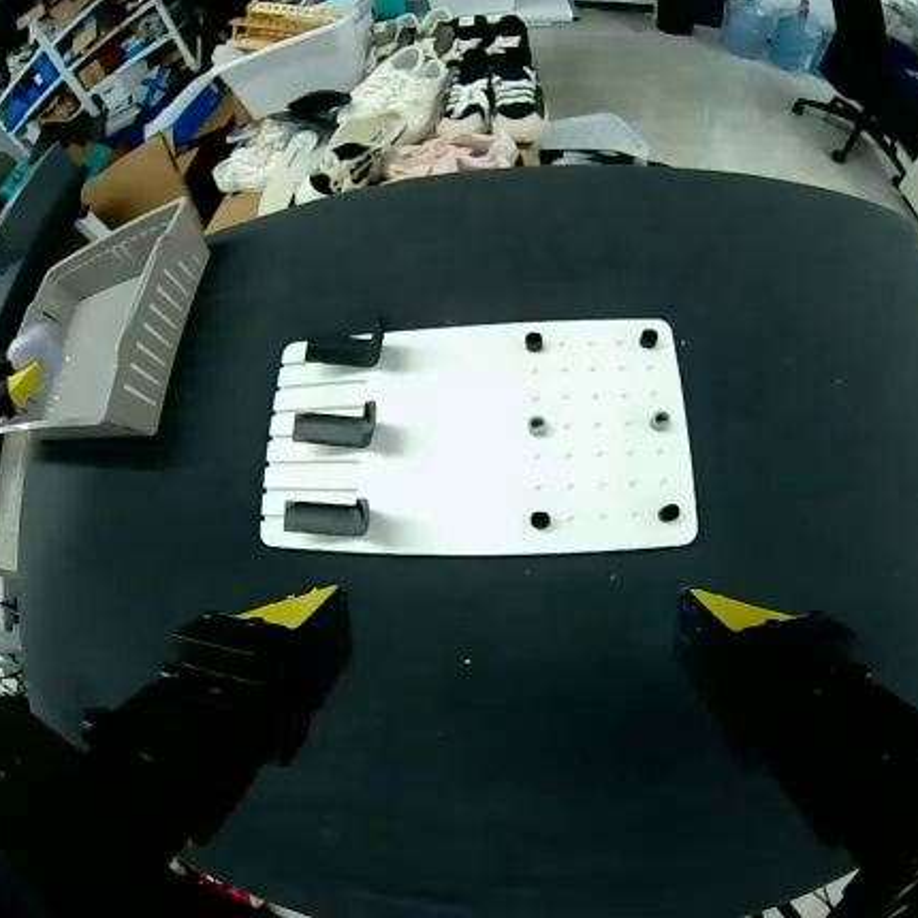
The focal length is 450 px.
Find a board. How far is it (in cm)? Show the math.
Position in the image: (487, 438)
Edges: (472, 325), (480, 556)
Span in the image = √((480 - 472)² + (556 - 325)²) = 231 px
Actual span ≈ 16.0 cm
Depth = focal length × actual span / span in the image = 450 × 16.0 / 231 = 31.2 cm
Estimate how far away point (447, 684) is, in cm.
25.4
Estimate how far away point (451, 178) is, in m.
0.384
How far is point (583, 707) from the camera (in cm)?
24.4
